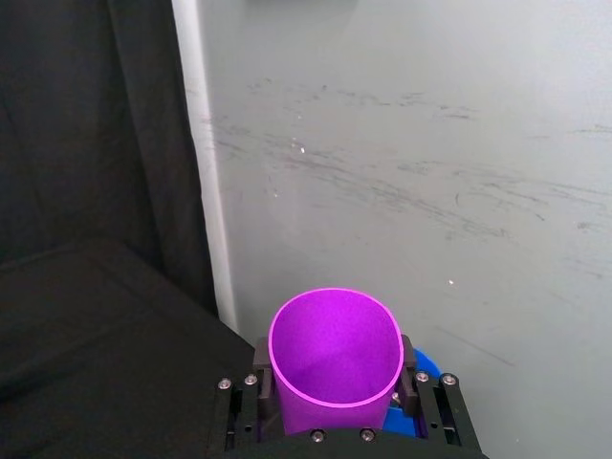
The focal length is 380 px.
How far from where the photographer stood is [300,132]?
695 mm

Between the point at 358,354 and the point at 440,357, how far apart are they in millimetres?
511

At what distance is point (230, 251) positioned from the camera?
1.046m

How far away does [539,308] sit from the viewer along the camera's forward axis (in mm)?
474

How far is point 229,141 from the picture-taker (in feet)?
2.885

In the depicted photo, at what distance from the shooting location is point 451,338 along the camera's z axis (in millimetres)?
589

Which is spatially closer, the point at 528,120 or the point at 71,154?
the point at 528,120

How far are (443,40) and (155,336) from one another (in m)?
0.536

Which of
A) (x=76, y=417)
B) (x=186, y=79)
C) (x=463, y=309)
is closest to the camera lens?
(x=76, y=417)

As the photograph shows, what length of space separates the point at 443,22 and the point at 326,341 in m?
0.442

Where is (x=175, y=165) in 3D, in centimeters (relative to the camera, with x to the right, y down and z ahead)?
(-29.3, -14.5, 84.8)

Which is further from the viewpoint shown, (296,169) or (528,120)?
(296,169)

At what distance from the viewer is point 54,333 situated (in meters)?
0.518

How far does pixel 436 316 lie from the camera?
59.7 cm

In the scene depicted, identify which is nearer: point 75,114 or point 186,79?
point 75,114

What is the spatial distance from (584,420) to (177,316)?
1.848 feet

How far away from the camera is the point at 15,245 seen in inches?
27.94

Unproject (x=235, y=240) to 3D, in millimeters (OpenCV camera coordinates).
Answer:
(-186, 28, 1006)

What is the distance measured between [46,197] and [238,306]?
59.4 cm

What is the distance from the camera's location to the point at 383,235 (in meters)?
0.625

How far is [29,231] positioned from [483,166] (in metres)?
0.796

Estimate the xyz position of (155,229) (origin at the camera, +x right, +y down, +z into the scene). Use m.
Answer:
(-0.346, -0.003, 0.868)

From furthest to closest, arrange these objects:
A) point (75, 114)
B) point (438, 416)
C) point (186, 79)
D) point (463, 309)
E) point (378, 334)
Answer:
1. point (186, 79)
2. point (75, 114)
3. point (463, 309)
4. point (378, 334)
5. point (438, 416)
